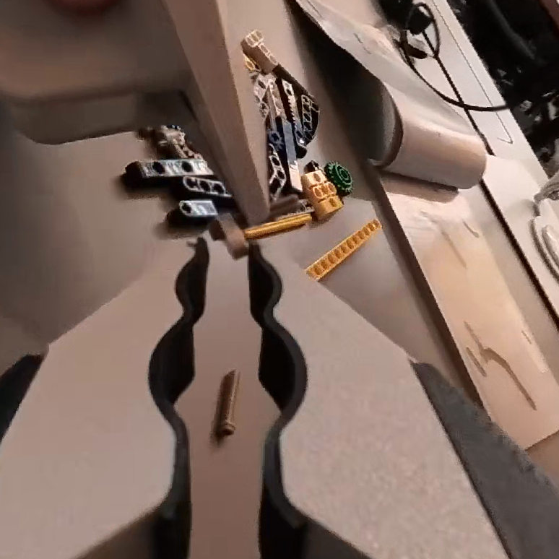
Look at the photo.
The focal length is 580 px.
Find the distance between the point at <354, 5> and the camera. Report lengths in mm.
About 528 mm.
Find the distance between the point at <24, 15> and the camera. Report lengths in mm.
About 131 mm.
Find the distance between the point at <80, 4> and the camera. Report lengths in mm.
About 129 mm.
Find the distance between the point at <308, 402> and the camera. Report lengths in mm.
About 86 mm.
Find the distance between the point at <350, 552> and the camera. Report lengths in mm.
About 66 mm.
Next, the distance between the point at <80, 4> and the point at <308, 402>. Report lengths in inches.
~4.1 in
